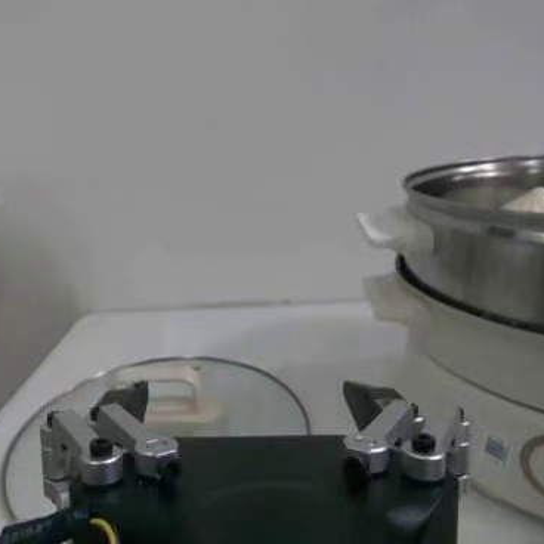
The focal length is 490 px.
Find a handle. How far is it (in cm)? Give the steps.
Pixel: (392, 231)
Endpoints: (364, 235), (429, 227)
Span in the image = √((429 - 364)² + (235 - 227)²) = 65 px
True span ≈ 4.6 cm
Depth = focal length · true span / span in the image = 490 · 4.6 / 65 = 34.7 cm
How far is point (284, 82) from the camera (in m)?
0.639
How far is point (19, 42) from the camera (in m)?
0.646
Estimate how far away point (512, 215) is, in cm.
28.3
